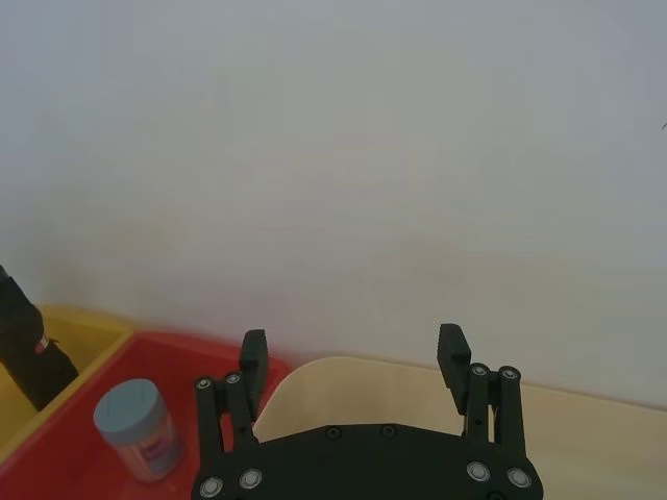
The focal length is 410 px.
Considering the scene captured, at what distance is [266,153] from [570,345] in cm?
25.2

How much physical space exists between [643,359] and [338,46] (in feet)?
0.92

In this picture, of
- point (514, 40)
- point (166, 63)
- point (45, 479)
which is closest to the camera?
point (514, 40)

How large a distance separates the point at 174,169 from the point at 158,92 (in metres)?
0.06

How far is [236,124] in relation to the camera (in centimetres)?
28.0

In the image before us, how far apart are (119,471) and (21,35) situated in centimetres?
35.9

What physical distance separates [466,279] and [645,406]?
0.16m

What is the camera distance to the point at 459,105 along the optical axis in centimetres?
22.0

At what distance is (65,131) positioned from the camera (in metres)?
0.33

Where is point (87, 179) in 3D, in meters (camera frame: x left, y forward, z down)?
(0.218, 0.357, -0.062)

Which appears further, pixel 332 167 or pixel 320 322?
pixel 320 322

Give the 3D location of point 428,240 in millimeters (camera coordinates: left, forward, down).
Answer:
(-64, 279, -7)

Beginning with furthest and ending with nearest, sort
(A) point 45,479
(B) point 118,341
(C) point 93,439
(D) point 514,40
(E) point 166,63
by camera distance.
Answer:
(B) point 118,341, (C) point 93,439, (A) point 45,479, (E) point 166,63, (D) point 514,40

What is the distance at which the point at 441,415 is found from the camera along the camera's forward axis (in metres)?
0.35

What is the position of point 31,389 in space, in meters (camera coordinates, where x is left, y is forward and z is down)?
(0.297, 0.396, 0.136)

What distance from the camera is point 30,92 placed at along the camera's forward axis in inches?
12.71

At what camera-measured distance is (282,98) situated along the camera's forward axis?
0.843 ft

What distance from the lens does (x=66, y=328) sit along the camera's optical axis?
440 millimetres

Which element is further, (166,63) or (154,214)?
(154,214)

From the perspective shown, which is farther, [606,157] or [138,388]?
[138,388]

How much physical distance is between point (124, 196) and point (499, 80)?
30.8 cm

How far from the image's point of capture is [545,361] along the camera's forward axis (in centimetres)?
30.3

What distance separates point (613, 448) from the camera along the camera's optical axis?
0.31 meters
